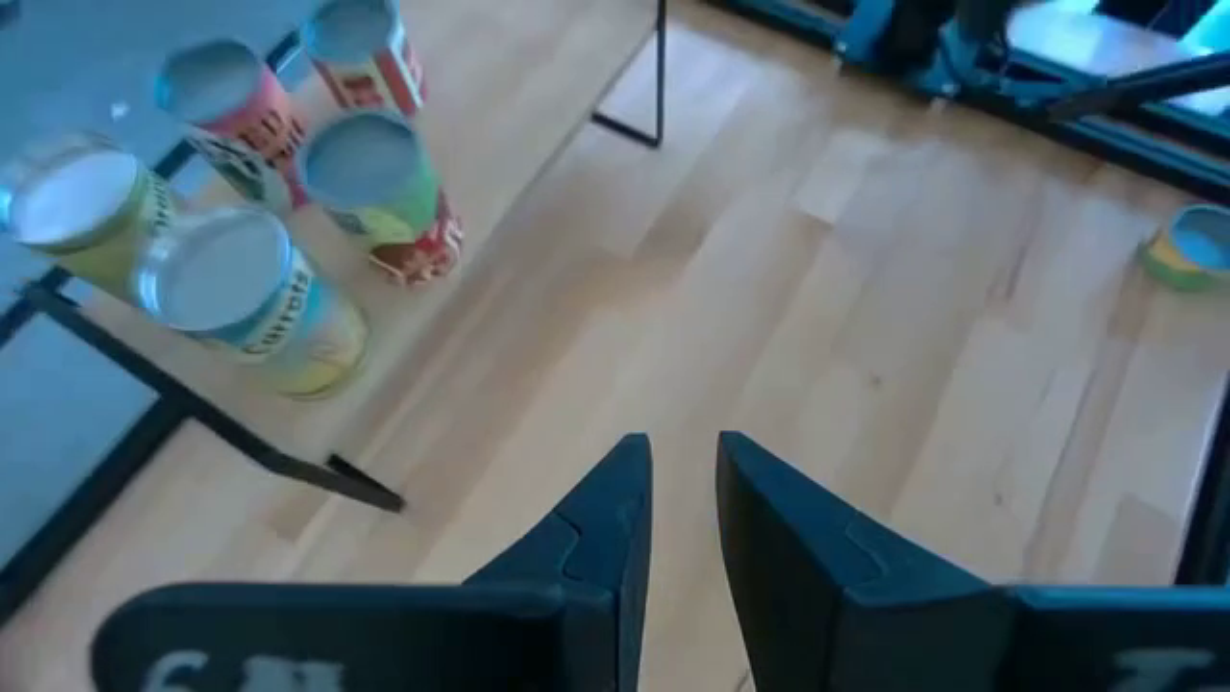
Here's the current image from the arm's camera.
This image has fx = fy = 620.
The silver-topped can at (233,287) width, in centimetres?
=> 5.8
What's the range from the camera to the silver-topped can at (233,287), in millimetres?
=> 280
